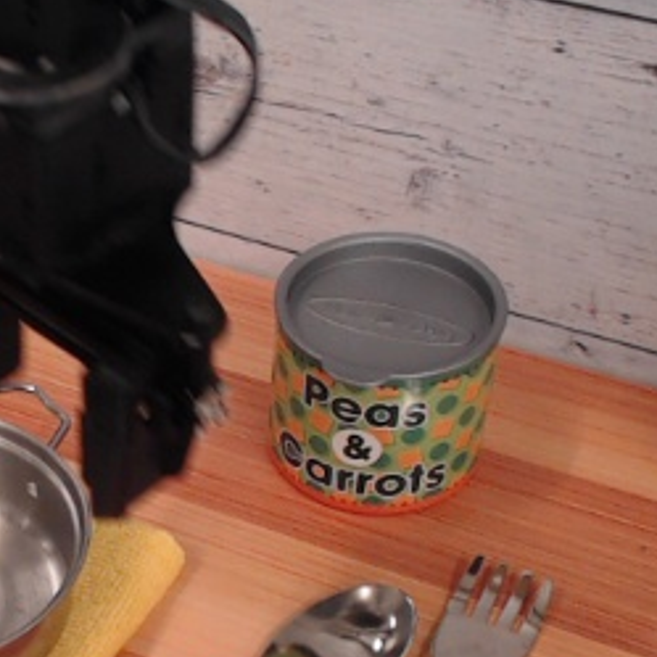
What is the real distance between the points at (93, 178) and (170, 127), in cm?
2.3
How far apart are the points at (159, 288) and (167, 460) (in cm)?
6.0
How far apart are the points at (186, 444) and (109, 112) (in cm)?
8.5
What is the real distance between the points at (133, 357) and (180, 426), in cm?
3.8
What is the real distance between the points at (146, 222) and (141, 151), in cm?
1.6
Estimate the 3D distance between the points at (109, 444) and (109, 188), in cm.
5.6
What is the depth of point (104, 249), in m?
0.343
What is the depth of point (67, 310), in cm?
35.7
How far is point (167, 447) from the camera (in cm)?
38.0
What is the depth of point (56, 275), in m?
0.339
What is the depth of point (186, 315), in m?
0.328
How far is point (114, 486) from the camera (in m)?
0.366
